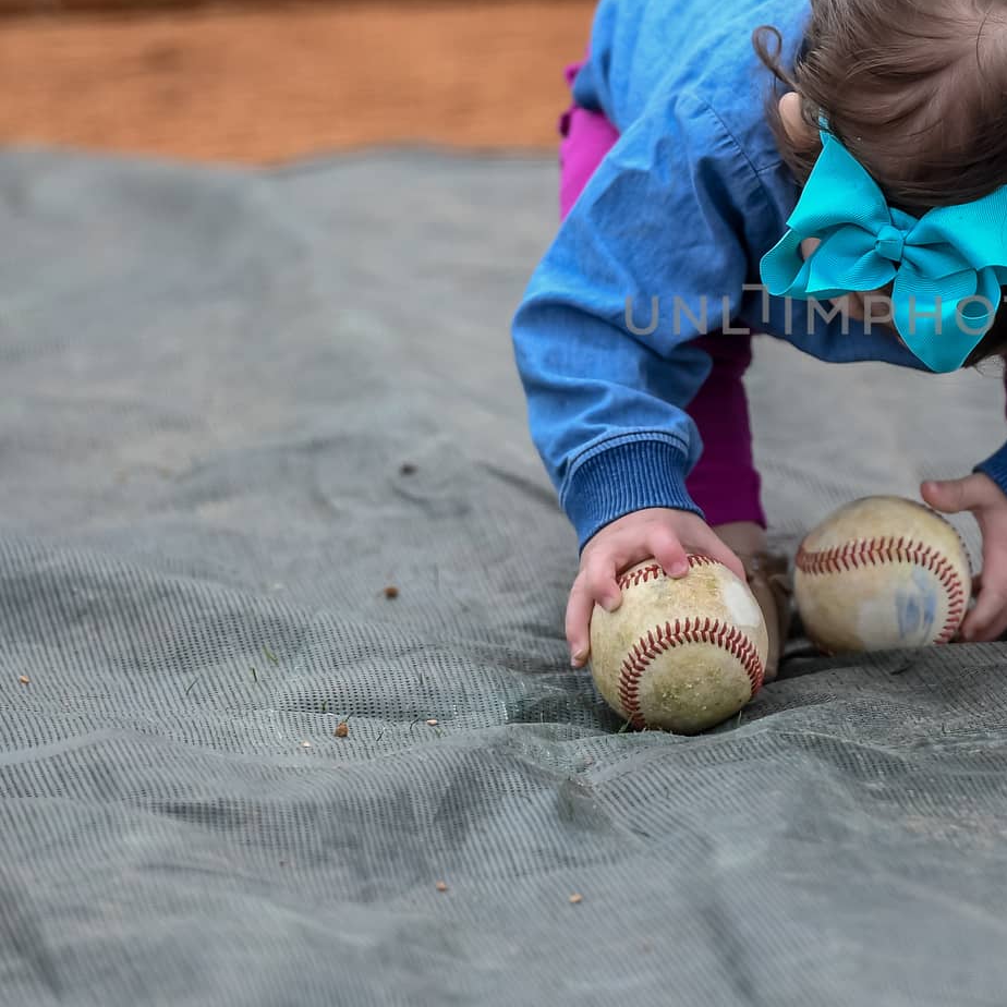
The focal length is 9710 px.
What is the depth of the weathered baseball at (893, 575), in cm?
367.6
